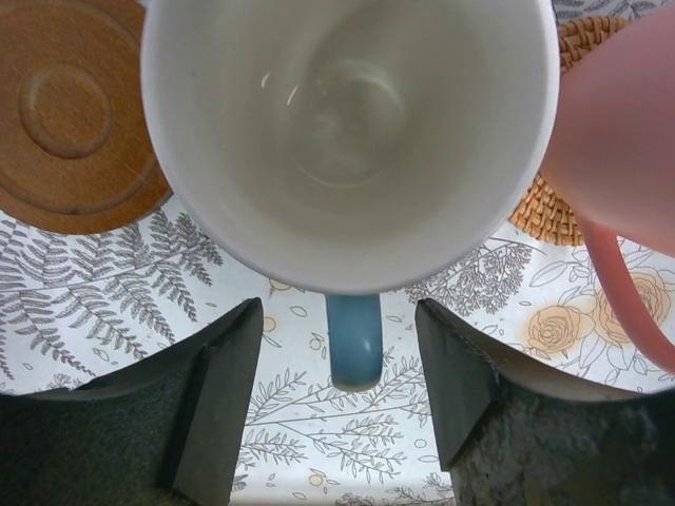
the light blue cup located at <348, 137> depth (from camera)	174 millimeters.
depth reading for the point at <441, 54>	118 millimeters.
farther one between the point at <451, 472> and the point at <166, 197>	The point at <166, 197>.
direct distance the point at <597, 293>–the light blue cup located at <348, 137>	147 millimeters.
